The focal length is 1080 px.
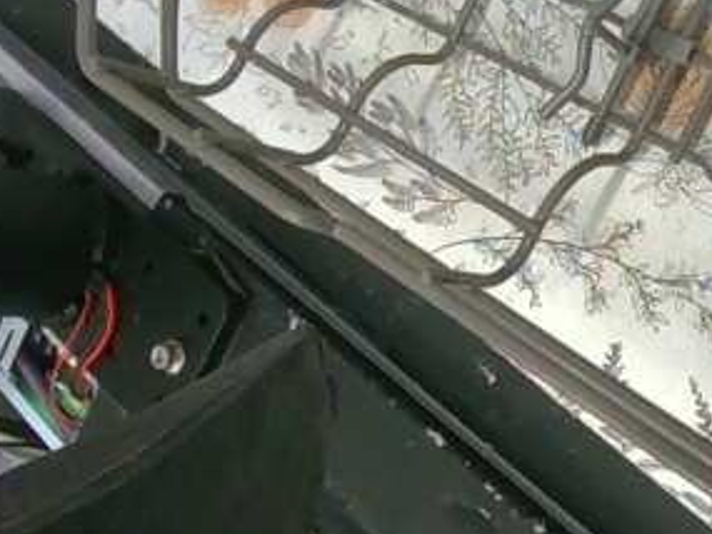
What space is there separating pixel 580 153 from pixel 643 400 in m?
0.086

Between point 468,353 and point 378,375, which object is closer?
point 468,353

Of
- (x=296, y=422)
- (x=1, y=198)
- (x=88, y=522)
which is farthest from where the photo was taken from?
(x=1, y=198)

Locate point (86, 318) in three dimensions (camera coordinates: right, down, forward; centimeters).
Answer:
(-10.9, 2.1, 49.6)

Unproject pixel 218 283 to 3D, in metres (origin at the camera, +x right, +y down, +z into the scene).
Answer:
(-0.052, 0.006, 0.455)

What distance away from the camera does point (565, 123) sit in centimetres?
36.2

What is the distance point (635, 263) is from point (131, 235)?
23.4 centimetres

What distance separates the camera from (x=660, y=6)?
0.335m

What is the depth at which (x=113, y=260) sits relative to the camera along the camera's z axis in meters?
0.492

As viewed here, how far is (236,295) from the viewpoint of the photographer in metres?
0.452

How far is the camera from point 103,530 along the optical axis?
0.305ft

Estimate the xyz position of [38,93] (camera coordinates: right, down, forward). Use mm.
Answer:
(-145, -83, 554)

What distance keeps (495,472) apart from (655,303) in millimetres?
84

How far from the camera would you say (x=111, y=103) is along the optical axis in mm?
530

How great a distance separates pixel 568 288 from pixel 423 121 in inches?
3.47

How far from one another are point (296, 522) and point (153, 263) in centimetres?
34.8

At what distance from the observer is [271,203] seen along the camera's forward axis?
417 millimetres

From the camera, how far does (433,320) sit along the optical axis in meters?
0.395

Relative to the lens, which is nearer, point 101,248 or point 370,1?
point 370,1

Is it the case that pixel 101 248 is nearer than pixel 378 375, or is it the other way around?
pixel 378 375

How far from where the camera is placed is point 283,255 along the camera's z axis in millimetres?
448

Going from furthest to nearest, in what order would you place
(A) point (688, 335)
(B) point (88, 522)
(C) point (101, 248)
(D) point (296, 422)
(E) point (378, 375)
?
1. (C) point (101, 248)
2. (E) point (378, 375)
3. (A) point (688, 335)
4. (D) point (296, 422)
5. (B) point (88, 522)

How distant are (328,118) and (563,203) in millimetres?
114
